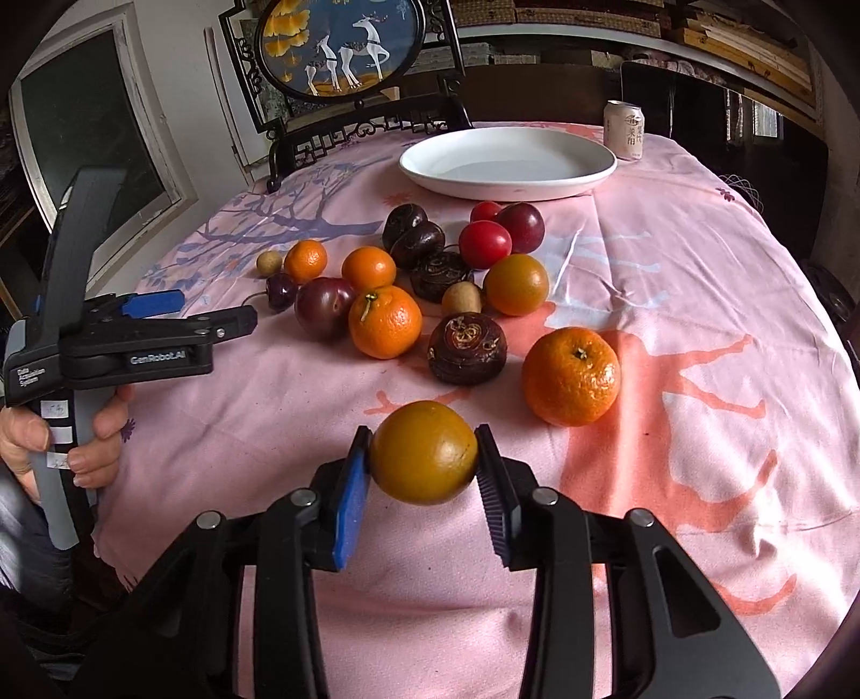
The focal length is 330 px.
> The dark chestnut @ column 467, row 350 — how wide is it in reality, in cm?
About 3.9 centimeters.
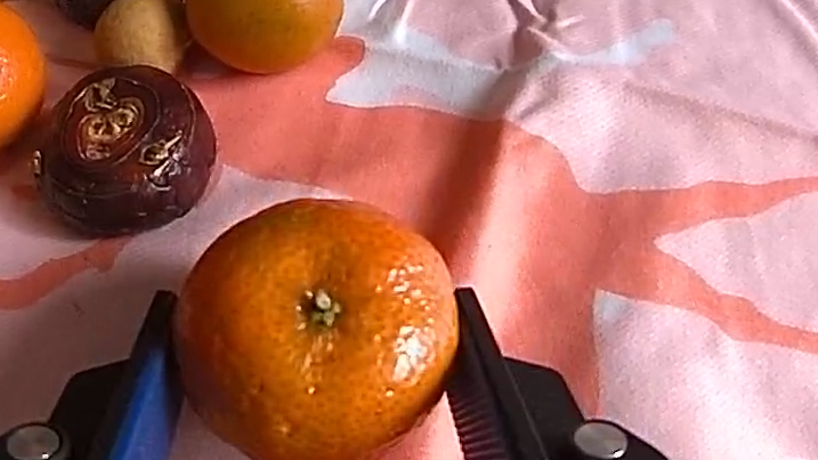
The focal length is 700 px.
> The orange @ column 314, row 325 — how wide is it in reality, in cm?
About 4.1 centimeters.
